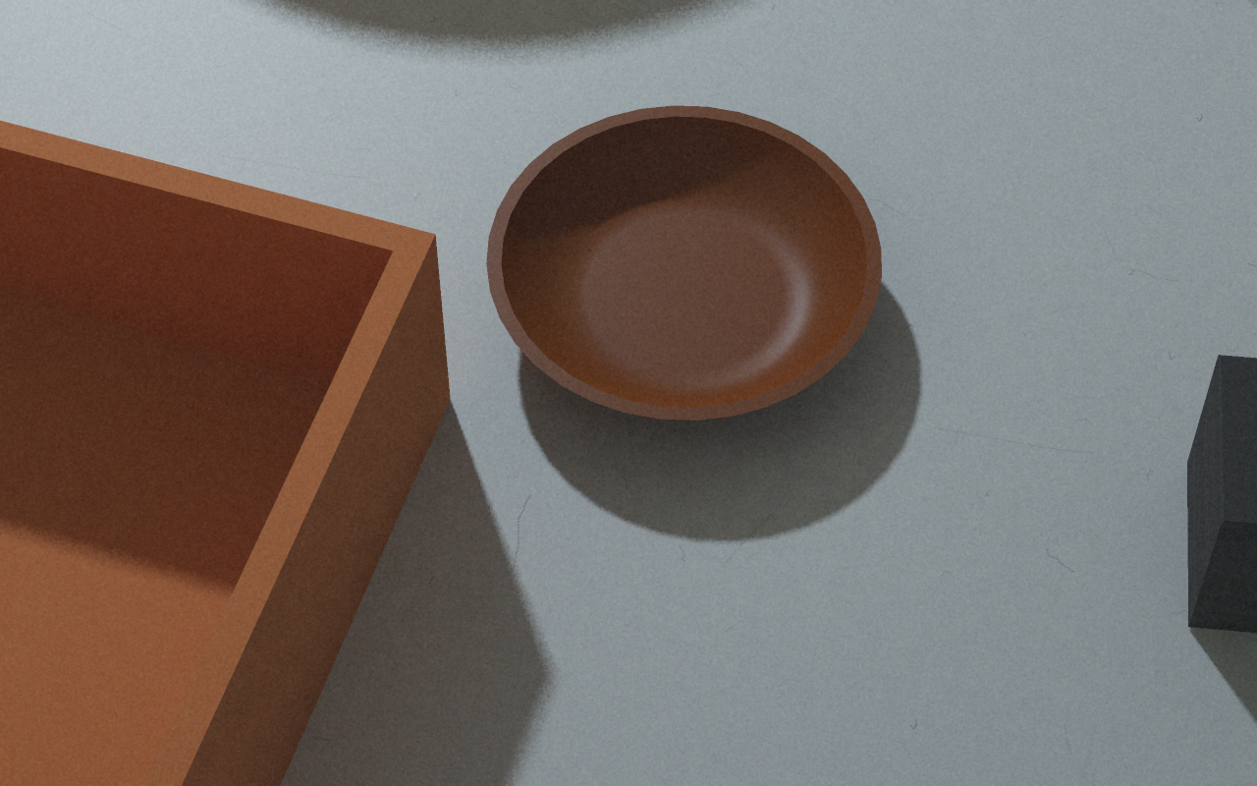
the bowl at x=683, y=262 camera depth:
59.3 centimetres.
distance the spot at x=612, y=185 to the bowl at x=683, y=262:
2.3 centimetres.
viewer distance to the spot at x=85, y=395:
57.6 centimetres.
